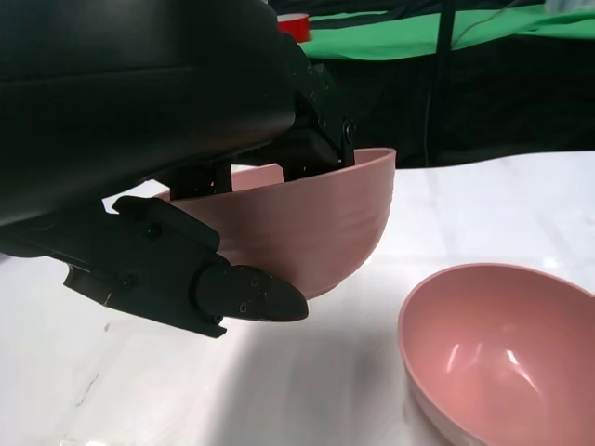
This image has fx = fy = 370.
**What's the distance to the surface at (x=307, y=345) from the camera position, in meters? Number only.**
0.268

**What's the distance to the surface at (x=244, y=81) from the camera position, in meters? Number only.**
0.076

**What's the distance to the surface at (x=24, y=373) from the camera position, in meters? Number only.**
0.255

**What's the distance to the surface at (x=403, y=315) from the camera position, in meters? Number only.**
0.210

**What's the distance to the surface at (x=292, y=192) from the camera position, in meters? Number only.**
0.118

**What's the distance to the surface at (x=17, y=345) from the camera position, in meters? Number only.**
0.275

